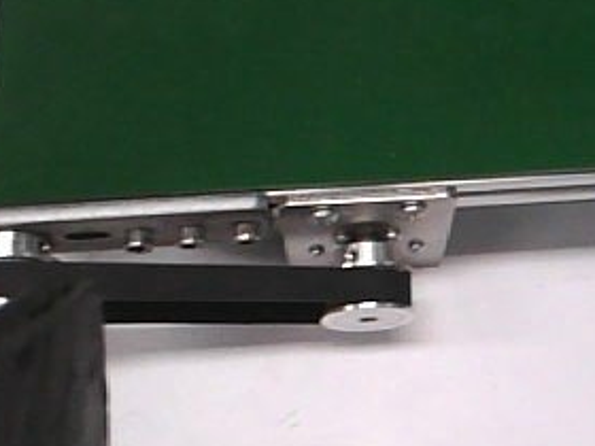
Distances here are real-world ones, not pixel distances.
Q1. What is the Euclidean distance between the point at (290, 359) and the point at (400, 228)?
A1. Roughly 6.3 centimetres.

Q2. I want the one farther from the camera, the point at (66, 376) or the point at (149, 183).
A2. The point at (149, 183).

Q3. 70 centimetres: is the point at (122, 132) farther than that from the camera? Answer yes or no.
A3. No.

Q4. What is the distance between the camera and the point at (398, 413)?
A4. Roughly 33.4 centimetres.

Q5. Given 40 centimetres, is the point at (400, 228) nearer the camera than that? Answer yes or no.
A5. Yes.

